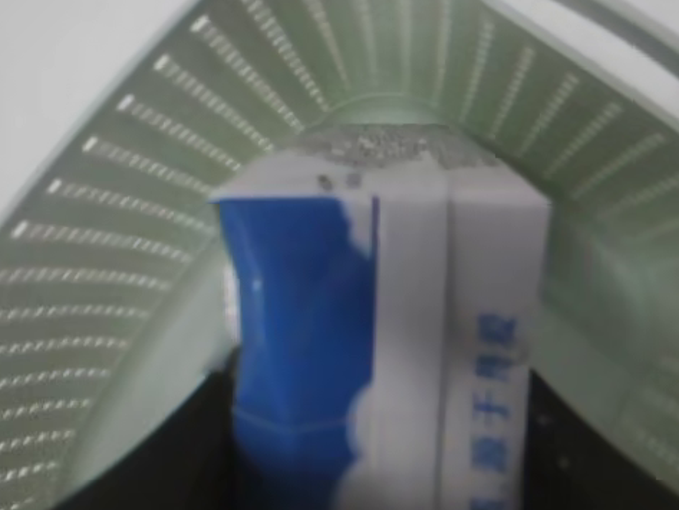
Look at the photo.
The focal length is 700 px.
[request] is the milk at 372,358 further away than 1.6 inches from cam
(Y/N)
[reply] Y
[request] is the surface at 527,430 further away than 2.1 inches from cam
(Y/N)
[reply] Y
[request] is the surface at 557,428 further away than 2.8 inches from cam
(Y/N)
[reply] Y
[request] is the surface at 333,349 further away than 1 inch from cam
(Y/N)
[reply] Y
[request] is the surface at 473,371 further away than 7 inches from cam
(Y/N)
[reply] N
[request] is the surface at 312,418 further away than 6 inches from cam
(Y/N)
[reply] N
